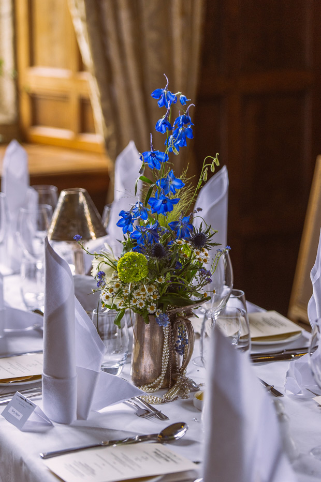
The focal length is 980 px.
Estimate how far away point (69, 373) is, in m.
1.404
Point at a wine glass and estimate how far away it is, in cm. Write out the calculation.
Location: (217, 295)
Edge pixels: (198, 365), (228, 252)
Span in pixels = sqrt((228 - 198)^2 + (365 - 252)^2) = 117 px
Real span: about 19.6 cm
Distance from the camera = focal length * real span / span in pixels = 980 * 19.6 / 117 = 164.2 cm
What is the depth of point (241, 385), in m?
1.135
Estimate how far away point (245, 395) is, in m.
1.137
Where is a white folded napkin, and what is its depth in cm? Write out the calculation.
Location: (73, 352)
Edge pixels: (47, 239), (87, 416)
Span in pixels = sqrt((87 - 47)^2 + (416 - 239)^2) = 181 px
Real span: about 26.1 cm
Distance from the camera = focal length * real span / span in pixels = 980 * 26.1 / 181 = 141.3 cm
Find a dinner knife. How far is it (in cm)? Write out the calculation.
Location: (278, 355)
Edge pixels: (250, 359), (308, 351)
Span in pixels = sqrt((308 - 250)^2 + (359 - 351)^2) = 59 px
Real span: about 9.7 cm
Distance from the camera = focal length * real span / span in pixels = 980 * 9.7 / 59 = 161.1 cm
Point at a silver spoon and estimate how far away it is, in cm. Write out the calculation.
Location: (151, 437)
Edge pixels: (40, 456), (187, 428)
Span in pixels = sqrt((187 - 40)^2 + (456 - 428)^2) = 150 px
Real span: about 20.8 cm
Distance from the camera = focal length * real span / span in pixels = 980 * 20.8 / 150 = 135.9 cm
